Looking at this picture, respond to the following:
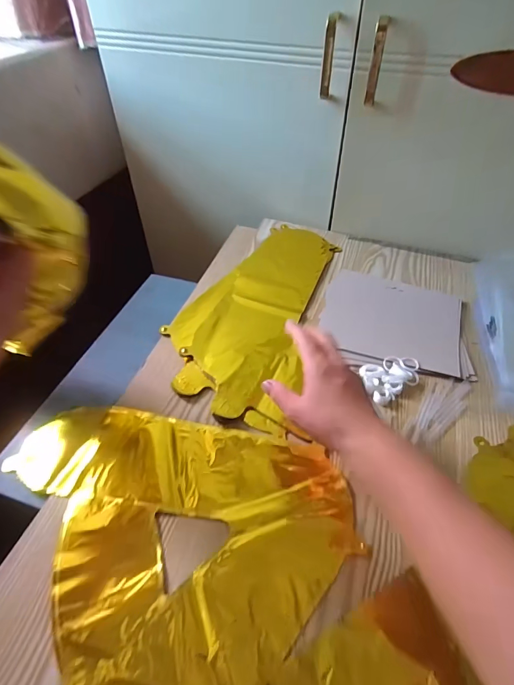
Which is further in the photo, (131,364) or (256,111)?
(256,111)

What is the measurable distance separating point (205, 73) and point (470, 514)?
2.506ft

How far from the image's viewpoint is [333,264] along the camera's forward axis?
0.673 metres

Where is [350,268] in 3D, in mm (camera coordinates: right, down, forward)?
(164, -130, 672)

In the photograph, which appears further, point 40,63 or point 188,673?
point 40,63

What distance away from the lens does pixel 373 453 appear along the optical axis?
306 millimetres

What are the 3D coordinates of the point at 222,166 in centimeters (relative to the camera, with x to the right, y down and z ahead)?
(-7.0, -36.1, 78.7)

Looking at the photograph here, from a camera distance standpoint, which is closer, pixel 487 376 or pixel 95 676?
pixel 95 676

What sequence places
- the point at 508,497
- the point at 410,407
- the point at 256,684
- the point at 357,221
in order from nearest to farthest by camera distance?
the point at 256,684
the point at 508,497
the point at 410,407
the point at 357,221

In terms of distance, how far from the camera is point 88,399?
0.525 metres

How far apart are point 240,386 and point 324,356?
143mm

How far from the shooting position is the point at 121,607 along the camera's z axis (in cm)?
33.3

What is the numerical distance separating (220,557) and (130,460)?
0.468 ft

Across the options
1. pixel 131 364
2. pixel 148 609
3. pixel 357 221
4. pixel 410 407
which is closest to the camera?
pixel 148 609

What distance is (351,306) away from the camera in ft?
1.971

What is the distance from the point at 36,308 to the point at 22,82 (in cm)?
71.4

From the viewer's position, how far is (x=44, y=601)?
1.101 feet

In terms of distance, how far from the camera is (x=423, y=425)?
0.460 m

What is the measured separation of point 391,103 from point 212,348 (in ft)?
1.496

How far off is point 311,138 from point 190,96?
24.1 centimetres

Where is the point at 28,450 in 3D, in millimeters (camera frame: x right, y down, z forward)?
(-276, 131, 464)

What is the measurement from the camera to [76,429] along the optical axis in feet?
1.461

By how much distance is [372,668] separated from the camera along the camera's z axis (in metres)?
0.308
